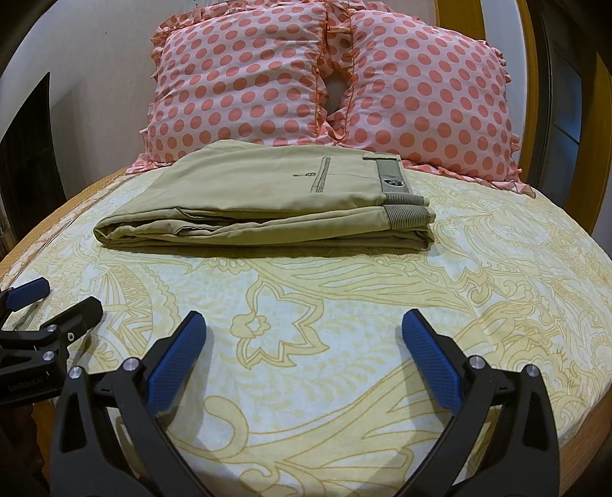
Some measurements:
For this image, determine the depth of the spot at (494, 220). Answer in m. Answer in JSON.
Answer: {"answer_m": 0.199}
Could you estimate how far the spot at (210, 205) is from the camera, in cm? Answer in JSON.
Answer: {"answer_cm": 16.8}
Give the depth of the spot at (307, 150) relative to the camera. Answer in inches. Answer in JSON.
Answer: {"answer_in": 12.0}
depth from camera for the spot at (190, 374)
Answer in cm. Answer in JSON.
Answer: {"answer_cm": 8.8}
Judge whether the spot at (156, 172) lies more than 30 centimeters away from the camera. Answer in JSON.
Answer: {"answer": true}
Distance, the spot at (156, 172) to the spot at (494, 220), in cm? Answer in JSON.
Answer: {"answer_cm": 54.3}
